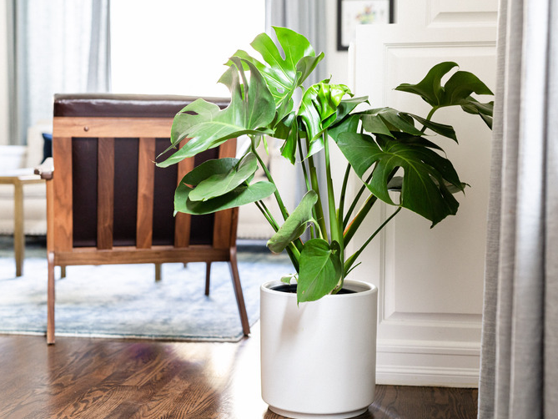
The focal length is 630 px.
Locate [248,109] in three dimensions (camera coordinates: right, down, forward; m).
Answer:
(-0.06, -0.19, 1.20)

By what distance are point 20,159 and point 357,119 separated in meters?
3.76

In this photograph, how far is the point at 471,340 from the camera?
1.55 metres

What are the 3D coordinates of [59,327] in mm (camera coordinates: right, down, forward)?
(-740, 398, 2095)

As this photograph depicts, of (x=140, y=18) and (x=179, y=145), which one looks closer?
(x=179, y=145)

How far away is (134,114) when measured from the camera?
1.97m

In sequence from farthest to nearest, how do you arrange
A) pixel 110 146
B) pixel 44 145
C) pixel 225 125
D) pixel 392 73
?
pixel 44 145 > pixel 110 146 > pixel 392 73 > pixel 225 125

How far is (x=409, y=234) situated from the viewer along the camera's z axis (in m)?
1.55

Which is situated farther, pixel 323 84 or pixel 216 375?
pixel 216 375

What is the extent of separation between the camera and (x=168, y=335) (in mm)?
1977

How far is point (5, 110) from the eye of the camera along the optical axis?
16.4ft

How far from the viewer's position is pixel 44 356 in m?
1.76

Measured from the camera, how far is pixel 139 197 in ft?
6.66

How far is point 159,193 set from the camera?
6.75ft

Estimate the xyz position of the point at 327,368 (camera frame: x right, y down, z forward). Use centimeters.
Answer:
(10, 32, 128)

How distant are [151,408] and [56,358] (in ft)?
1.68

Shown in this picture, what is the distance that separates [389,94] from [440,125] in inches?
10.8

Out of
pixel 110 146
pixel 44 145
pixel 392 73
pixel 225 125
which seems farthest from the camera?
pixel 44 145

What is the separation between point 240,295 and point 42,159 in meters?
2.82

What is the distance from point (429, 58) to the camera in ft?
5.03

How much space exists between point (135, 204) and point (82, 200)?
0.17 m

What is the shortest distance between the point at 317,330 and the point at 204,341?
29.6 inches

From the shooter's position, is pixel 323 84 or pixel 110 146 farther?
pixel 110 146
